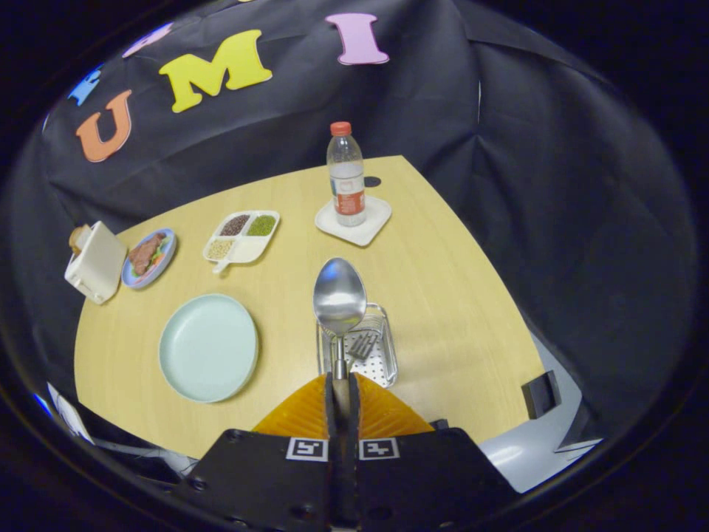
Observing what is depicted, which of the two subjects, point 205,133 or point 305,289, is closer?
point 305,289

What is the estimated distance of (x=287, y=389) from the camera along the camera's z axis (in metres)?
0.27

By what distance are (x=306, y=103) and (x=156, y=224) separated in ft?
2.21

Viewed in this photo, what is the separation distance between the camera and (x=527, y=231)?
0.68m

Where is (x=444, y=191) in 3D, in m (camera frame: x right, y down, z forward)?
(0.391, -0.375, 0.938)

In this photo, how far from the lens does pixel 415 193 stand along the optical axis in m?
0.55

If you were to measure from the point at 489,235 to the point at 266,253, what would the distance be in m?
0.88

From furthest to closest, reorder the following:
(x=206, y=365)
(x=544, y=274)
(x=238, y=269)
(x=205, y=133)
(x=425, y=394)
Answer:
(x=544, y=274), (x=205, y=133), (x=238, y=269), (x=206, y=365), (x=425, y=394)

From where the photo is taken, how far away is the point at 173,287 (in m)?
0.41

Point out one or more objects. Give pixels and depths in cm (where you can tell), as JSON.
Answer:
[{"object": "pale green plate", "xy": [208, 347], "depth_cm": 31.1}, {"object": "white coaster", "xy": [371, 226], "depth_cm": 46.4}, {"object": "pale wooden table", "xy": [445, 295], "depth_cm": 35.4}, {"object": "spoon", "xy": [340, 301]}, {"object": "water bottle", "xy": [346, 174]}, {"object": "wire cutlery holder", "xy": [357, 347]}]

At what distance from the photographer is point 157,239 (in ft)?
1.54

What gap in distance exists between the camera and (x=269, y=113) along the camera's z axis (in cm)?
57.2

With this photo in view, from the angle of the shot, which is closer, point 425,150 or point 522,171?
point 522,171

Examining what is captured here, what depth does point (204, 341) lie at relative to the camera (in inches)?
12.51

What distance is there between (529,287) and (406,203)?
670 mm

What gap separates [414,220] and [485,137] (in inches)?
23.76

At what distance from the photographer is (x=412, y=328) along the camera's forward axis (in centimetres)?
32.1

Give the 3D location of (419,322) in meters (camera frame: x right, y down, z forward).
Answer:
(0.095, 0.093, 0.327)
